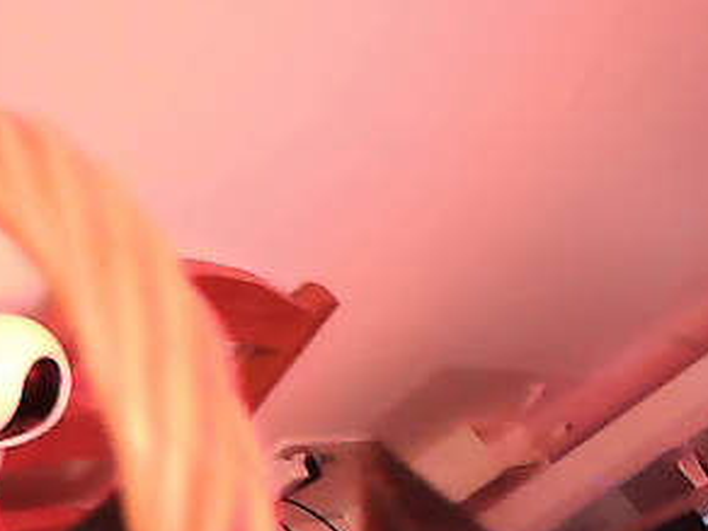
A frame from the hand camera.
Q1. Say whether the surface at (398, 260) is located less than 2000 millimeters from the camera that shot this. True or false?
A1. True

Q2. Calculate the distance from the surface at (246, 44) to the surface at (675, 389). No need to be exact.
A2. The vector from the surface at (246, 44) to the surface at (675, 389) has a length of 1886 millimeters.

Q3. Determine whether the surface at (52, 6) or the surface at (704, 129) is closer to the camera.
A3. For the surface at (52, 6) versus the surface at (704, 129), closer to the camera is the surface at (52, 6).

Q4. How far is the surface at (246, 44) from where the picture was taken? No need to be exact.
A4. Along the camera's viewing axis, the surface at (246, 44) is 649 millimeters out.

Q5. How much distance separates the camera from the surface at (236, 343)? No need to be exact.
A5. The distance from the camera to the surface at (236, 343) is 977 millimeters.

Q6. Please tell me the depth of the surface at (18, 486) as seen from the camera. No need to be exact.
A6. From the viewpoint of this photo, the surface at (18, 486) is 874 millimeters away.

